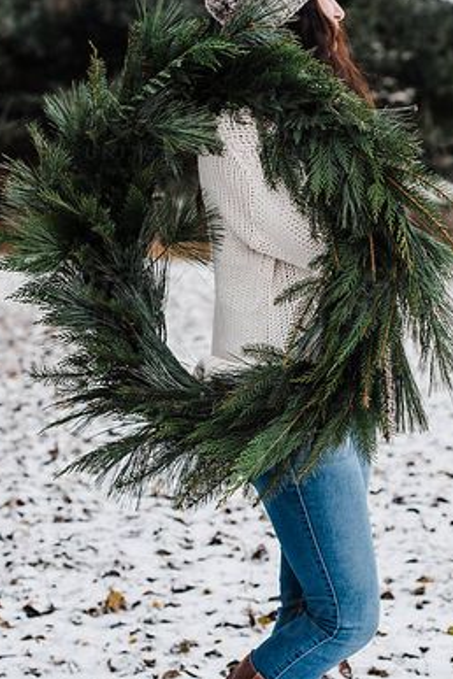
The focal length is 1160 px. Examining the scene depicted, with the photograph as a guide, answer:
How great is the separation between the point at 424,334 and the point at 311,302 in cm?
27

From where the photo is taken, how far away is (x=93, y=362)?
2.77 meters

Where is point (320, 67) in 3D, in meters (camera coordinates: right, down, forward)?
(0.20, -0.59, 2.52)

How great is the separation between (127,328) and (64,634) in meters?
2.09

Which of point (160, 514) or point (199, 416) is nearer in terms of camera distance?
point (199, 416)

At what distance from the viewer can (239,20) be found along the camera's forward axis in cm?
252

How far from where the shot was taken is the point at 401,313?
259cm

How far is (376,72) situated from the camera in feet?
62.4

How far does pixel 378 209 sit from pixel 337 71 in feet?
1.41

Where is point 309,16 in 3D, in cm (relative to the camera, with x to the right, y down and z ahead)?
(19, -75, 269)

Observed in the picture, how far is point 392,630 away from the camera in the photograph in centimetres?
443

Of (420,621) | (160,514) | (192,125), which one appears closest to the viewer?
(192,125)

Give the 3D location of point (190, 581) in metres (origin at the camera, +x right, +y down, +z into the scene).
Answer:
(-0.15, 1.03, 4.95)

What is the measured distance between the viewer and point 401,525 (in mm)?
5729

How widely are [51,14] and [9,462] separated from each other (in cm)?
1229

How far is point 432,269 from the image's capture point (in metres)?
2.54

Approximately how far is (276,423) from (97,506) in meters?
3.67

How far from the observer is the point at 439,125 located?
1955 cm

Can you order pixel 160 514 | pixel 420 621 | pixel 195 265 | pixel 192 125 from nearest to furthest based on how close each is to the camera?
pixel 192 125
pixel 195 265
pixel 420 621
pixel 160 514

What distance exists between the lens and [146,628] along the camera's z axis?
4.44 metres

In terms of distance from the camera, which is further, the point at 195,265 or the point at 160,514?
the point at 160,514

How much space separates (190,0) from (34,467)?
11.5m

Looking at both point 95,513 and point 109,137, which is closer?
point 109,137
